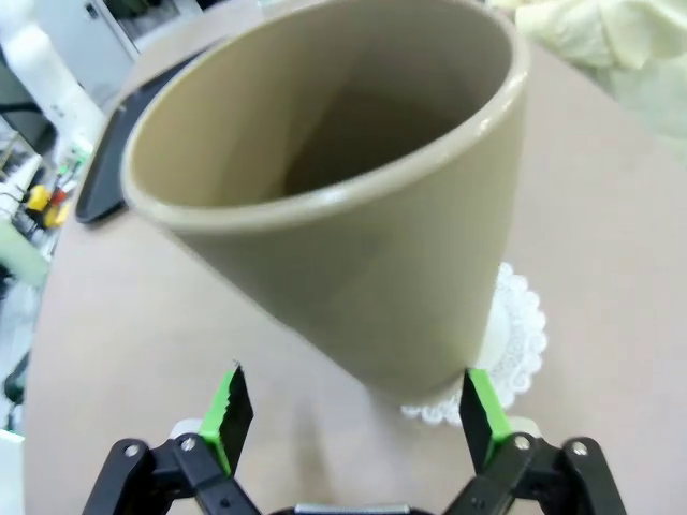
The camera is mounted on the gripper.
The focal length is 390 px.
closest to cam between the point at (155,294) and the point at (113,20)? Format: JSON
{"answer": "point at (155,294)"}
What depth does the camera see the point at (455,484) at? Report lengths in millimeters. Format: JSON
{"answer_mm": 155}
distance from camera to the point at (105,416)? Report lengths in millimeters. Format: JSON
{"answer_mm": 232}
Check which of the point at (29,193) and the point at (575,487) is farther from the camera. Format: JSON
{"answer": "point at (29,193)"}
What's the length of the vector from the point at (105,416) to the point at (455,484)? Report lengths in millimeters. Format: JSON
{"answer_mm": 239}
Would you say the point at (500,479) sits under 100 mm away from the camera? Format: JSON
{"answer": true}
